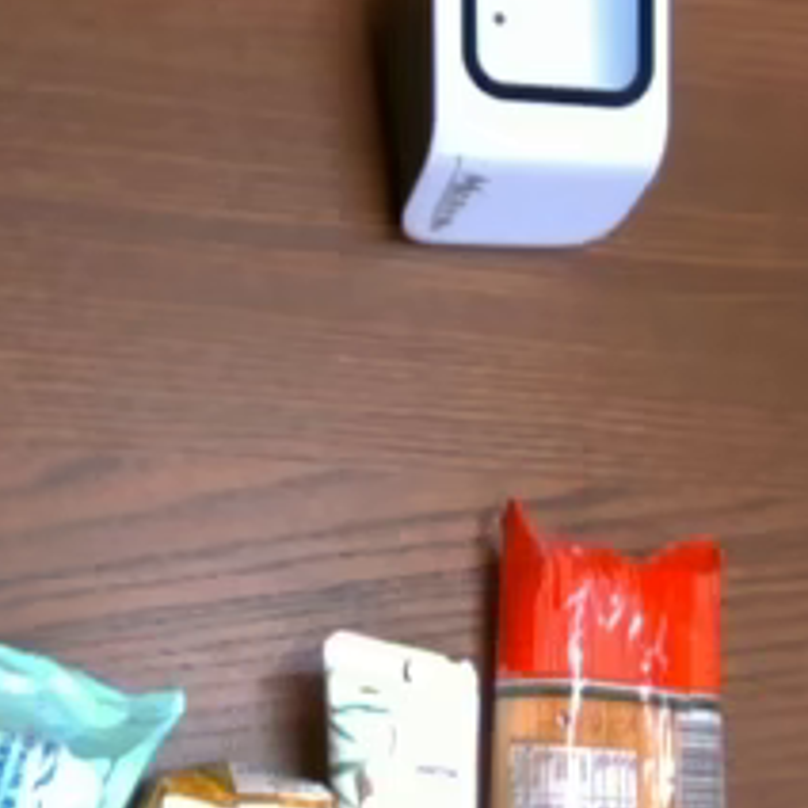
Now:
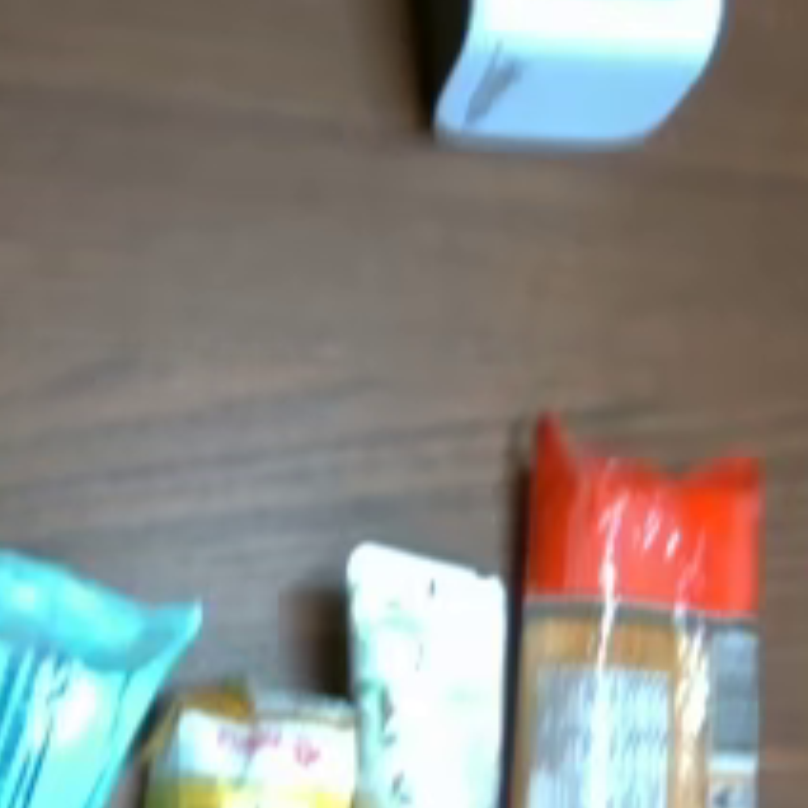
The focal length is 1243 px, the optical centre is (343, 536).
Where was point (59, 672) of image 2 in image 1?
[46, 759]
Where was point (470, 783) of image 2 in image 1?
out of view
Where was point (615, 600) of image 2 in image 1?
[582, 681]
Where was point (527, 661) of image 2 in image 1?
[499, 741]
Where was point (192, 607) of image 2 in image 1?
[174, 695]
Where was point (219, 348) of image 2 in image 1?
[199, 444]
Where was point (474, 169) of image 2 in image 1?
[439, 272]
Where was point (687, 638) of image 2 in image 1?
[653, 716]
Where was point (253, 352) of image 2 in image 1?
[232, 447]
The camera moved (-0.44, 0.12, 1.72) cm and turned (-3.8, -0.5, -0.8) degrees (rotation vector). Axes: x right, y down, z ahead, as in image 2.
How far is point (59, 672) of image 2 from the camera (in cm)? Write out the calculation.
Match in image 1: (46, 759)
Lens distortion: small
Corrected for the turn = (46, 759) rotated by (3.8, 0.5, 0.8) degrees = (58, 670)
Parallax in y = 670 - 672 = -2 px, too small to triangulate
Depth by eye ≈ 34.3 cm
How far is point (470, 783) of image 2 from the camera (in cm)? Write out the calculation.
Match in image 1: out of view, so can't triangulate
Depth by eye ≈ 35.5 cm
